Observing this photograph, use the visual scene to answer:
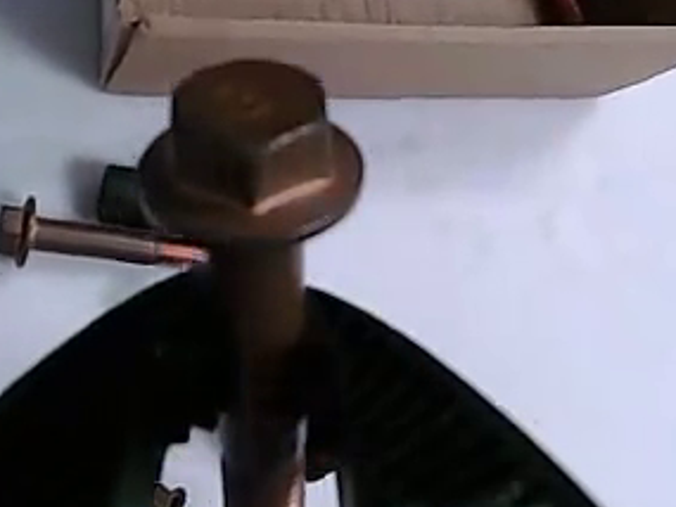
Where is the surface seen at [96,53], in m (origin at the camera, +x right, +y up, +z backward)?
(-0.076, 0.063, -0.330)

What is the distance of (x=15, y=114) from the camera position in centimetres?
31.8

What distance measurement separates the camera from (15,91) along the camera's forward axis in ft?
1.046

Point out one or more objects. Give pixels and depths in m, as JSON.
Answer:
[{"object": "copper held bolt", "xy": [250, 159], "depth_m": 0.105}]

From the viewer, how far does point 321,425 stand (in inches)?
4.81

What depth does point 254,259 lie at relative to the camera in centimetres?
11.2

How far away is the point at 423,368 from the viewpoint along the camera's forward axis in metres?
0.117

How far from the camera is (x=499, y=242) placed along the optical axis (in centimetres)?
36.7

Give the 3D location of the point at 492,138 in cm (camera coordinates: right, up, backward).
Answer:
(5.4, 4.0, -37.3)

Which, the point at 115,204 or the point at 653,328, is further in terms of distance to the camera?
the point at 653,328

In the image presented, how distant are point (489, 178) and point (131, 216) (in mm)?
127

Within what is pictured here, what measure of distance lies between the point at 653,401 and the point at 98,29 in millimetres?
224

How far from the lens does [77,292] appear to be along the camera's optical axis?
316 mm

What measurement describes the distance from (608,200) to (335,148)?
29.1 cm

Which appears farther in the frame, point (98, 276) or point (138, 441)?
point (98, 276)

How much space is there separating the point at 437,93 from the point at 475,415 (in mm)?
254

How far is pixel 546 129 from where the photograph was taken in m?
0.381

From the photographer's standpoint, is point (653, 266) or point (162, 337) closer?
point (162, 337)
